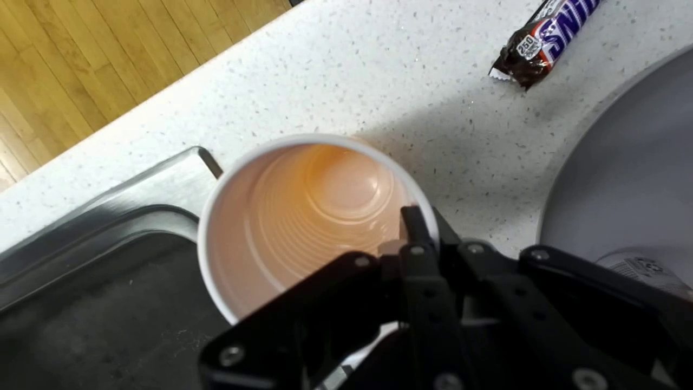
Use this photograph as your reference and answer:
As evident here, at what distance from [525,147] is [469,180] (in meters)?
0.041

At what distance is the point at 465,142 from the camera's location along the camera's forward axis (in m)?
0.263

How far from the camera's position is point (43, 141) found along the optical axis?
125.1cm

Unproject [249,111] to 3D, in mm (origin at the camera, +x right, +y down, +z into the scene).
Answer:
(-69, -54, 271)

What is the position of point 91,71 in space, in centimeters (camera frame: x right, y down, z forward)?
(-76.3, -35.1, 116.4)

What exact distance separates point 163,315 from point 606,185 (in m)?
0.487

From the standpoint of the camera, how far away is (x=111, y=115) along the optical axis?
1.200 metres

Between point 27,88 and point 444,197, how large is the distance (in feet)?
4.698

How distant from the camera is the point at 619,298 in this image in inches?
4.12

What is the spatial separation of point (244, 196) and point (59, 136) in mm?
1369

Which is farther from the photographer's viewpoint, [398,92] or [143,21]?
[143,21]

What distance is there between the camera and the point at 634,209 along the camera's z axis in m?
0.263

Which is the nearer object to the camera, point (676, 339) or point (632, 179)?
point (676, 339)

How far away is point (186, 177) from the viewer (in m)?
0.288

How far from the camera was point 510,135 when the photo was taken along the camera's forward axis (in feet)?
0.851

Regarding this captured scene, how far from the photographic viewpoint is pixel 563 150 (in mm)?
259

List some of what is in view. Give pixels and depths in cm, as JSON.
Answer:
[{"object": "orange cup", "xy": [303, 227], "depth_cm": 23.5}]
